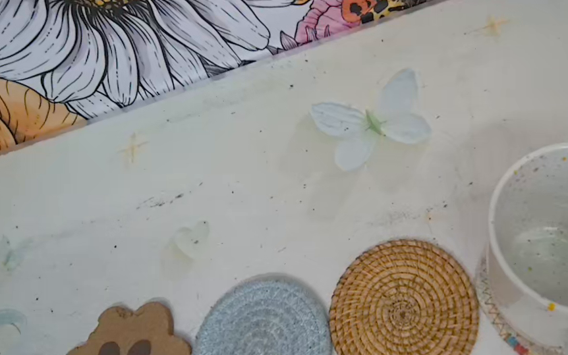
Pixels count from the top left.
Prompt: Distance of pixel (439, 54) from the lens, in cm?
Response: Roughly 40.5 centimeters.

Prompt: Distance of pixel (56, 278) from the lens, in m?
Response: Roughly 0.442 meters.

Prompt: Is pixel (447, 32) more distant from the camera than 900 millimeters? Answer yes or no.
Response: No.

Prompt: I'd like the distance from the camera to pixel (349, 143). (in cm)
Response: Roughly 39.4 centimeters.

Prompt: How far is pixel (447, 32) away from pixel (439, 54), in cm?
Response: Roughly 2.7 centimeters.

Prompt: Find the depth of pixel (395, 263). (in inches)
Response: Roughly 12.6 inches.

